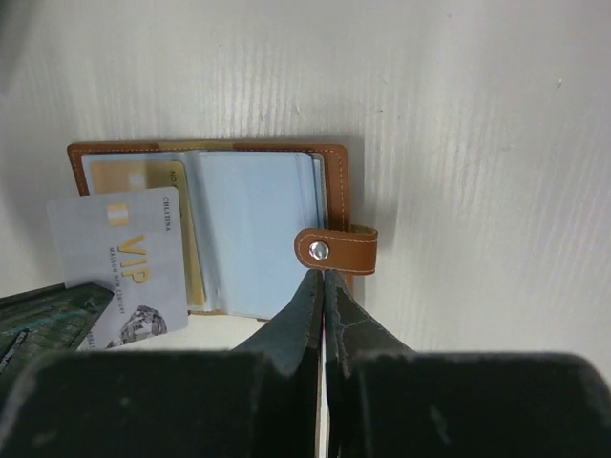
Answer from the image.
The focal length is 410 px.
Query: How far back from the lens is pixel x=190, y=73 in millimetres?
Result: It's roughly 206 millimetres from the lens.
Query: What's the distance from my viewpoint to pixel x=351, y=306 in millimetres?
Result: I'd estimate 103 millimetres.
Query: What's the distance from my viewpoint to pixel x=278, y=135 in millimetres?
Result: About 208 millimetres from the camera.
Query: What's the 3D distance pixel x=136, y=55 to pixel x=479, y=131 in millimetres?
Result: I get 171 millimetres.
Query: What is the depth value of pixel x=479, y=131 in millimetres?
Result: Somewhere near 185 millimetres.
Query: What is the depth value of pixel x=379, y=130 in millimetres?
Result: Approximately 196 millimetres.
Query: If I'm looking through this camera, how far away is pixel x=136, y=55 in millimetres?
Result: About 209 millimetres from the camera.
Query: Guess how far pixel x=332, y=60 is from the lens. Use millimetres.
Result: Looks like 189 millimetres.
